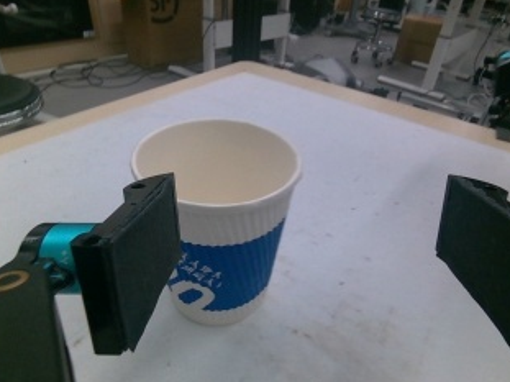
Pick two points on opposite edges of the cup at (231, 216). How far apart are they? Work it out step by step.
Physical size ≈ 10.3 cm
Edges: (201, 119), (258, 301)
Size in pixels = √((258 - 201)² + (301 - 119)²) = 191 px
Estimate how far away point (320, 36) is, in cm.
374.6
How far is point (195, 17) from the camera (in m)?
2.350
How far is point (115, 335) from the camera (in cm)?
6.9
